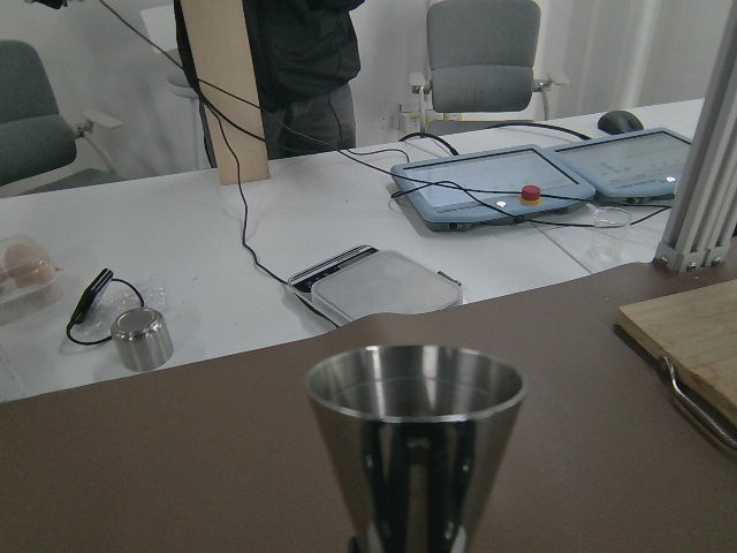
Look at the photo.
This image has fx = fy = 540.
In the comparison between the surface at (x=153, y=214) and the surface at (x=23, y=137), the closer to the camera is the surface at (x=153, y=214).
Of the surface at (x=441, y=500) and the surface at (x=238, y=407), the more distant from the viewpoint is the surface at (x=238, y=407).
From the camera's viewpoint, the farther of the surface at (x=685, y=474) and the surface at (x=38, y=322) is the surface at (x=38, y=322).
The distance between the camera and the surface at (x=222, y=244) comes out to 0.832 meters.
